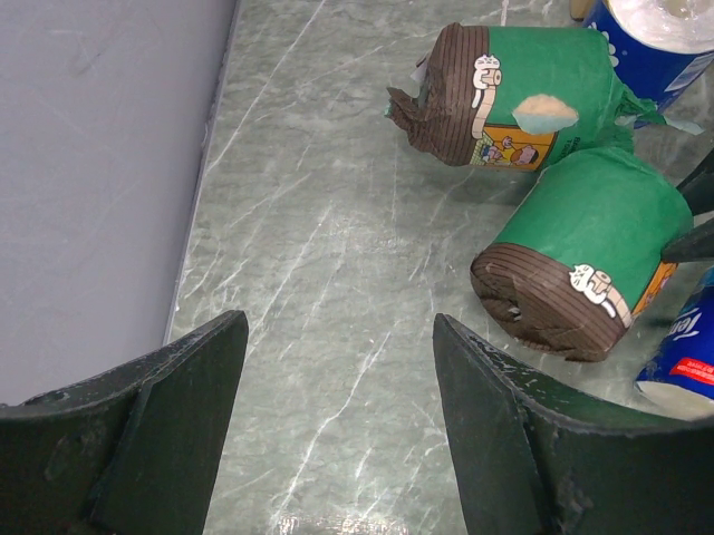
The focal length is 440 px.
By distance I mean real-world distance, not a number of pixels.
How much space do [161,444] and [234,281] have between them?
13.03 inches

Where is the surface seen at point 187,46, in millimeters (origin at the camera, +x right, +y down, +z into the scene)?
(-160, -215, 413)

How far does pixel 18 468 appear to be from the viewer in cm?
5.3

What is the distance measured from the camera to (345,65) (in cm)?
44.8

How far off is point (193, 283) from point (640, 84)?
1.375ft

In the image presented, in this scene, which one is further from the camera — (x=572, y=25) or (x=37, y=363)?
(x=572, y=25)

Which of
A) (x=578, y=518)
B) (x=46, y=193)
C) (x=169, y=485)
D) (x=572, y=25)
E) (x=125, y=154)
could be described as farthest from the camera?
(x=572, y=25)

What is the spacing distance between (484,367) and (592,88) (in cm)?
29.2

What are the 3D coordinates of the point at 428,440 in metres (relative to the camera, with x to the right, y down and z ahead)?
(0.061, 0.143, 0.365)

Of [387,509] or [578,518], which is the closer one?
[578,518]

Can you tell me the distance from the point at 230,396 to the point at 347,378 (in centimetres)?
25.7

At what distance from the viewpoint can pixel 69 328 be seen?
31.4cm

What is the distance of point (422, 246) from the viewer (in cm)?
40.1

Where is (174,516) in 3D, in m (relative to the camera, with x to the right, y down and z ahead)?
(-0.040, 0.054, 0.095)

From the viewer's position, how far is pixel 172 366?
0.308 ft

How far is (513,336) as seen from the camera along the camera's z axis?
35.5 centimetres

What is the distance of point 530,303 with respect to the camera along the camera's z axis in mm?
297

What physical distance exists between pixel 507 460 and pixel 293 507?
32.9 centimetres

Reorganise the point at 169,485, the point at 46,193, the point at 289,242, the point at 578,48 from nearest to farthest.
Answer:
1. the point at 169,485
2. the point at 46,193
3. the point at 578,48
4. the point at 289,242

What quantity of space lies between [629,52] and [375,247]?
0.250m

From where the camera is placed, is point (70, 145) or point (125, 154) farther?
point (125, 154)

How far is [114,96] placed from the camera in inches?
13.02

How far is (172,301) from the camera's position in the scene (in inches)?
16.47
